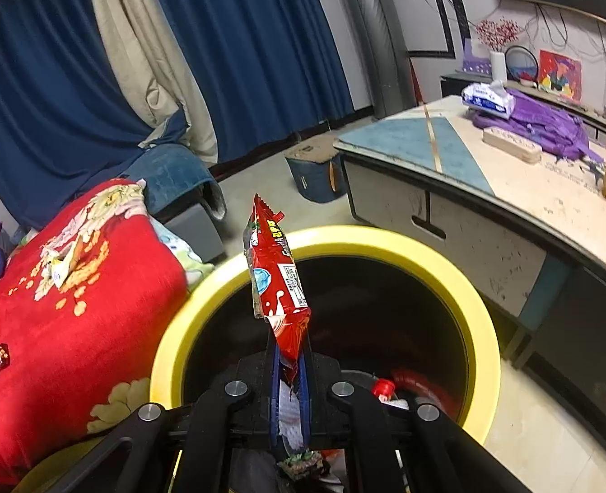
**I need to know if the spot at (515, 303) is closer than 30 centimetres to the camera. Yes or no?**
No.

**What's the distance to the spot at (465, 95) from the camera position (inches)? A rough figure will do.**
I'd estimate 24 inches.

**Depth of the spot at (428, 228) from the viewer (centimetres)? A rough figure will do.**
About 60 centimetres from the camera.

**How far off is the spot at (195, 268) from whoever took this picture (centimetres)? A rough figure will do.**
Depth: 25 centimetres.

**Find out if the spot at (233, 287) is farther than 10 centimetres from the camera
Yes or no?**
Yes.

